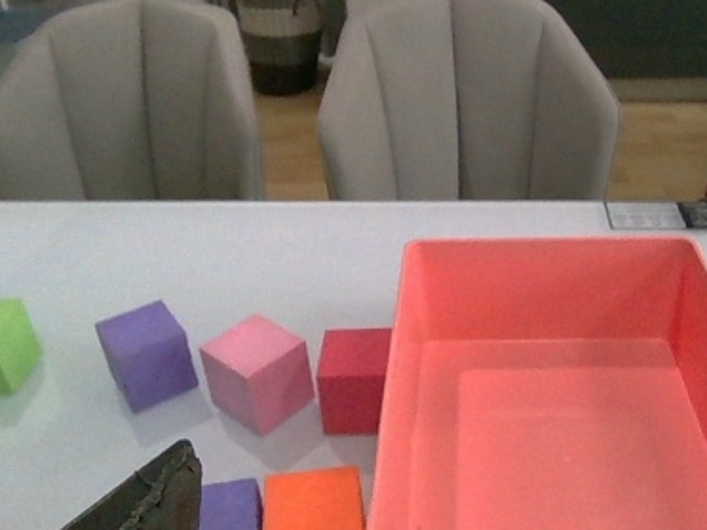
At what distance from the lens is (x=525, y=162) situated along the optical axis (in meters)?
1.012

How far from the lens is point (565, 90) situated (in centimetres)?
98.3

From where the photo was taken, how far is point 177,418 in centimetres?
63.1

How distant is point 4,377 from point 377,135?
21.59 inches

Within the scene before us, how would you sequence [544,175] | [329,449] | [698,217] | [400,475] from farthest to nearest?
[544,175]
[698,217]
[329,449]
[400,475]

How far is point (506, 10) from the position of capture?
1005 mm

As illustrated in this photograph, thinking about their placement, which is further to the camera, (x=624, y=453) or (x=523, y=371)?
(x=523, y=371)

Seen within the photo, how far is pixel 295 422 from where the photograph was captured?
23.83 inches

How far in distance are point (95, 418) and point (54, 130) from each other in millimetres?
603

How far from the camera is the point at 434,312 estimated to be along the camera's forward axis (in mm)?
652

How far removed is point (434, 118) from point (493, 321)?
0.447 m

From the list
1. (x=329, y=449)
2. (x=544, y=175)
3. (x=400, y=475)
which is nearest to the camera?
(x=400, y=475)

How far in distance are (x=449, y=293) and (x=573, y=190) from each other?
421 mm

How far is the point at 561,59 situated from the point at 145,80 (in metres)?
0.570

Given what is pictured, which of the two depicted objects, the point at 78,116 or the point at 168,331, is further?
the point at 78,116

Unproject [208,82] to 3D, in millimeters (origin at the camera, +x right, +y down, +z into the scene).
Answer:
(-192, -244, 1063)

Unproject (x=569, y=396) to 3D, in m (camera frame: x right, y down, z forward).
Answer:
(0.176, 0.107, 0.600)

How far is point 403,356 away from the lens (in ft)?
1.860

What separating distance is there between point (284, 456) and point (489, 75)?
0.637 meters

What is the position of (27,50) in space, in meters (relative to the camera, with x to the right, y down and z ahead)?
(-0.441, -0.292, 1.111)

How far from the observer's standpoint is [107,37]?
1.102m

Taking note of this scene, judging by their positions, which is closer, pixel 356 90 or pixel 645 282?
pixel 645 282

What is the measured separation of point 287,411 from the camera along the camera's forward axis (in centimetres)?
60.7
